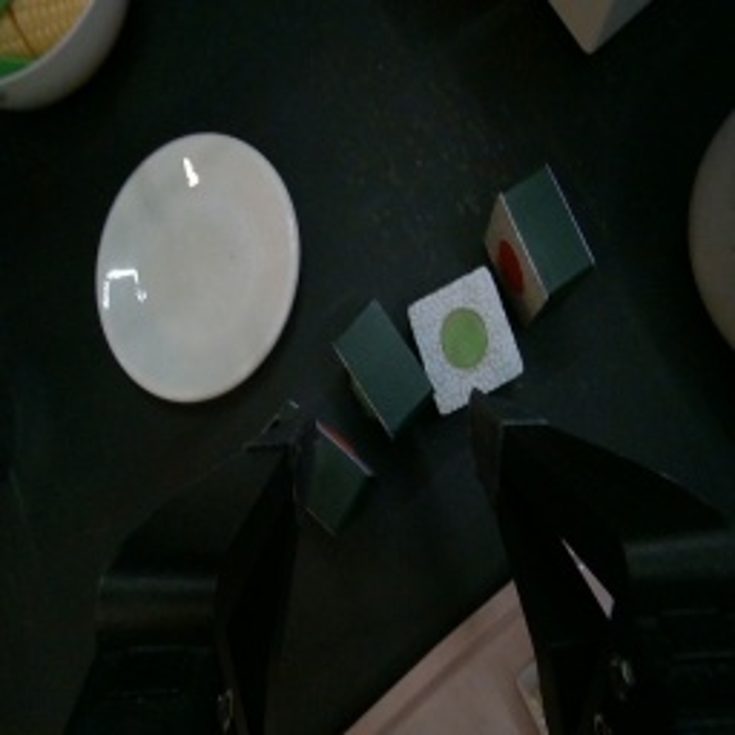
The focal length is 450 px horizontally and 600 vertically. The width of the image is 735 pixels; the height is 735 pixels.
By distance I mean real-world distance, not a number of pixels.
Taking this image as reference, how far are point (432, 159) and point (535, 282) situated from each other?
0.077m

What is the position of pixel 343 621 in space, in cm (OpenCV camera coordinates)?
(-1.1, 7.9, 18.6)

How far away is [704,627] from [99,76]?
30.5 cm

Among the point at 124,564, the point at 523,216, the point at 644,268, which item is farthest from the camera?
the point at 644,268

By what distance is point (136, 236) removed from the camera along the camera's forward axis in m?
0.215

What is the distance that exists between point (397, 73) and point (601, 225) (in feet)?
0.376

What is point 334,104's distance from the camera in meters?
0.229

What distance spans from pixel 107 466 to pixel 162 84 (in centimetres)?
15.2

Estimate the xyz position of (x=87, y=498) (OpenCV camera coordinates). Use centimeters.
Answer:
(-12.9, 4.5, 20.4)

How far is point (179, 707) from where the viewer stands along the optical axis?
64 millimetres

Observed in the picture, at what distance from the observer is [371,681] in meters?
0.181

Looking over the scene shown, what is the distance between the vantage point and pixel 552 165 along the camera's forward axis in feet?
0.700

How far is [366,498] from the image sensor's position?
191 mm

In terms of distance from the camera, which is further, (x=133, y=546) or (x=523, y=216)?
(x=523, y=216)

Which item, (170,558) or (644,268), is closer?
(170,558)

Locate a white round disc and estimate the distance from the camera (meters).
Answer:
[202, 271], 0.212 meters

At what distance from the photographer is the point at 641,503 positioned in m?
0.079

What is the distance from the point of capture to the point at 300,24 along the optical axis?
24.0cm
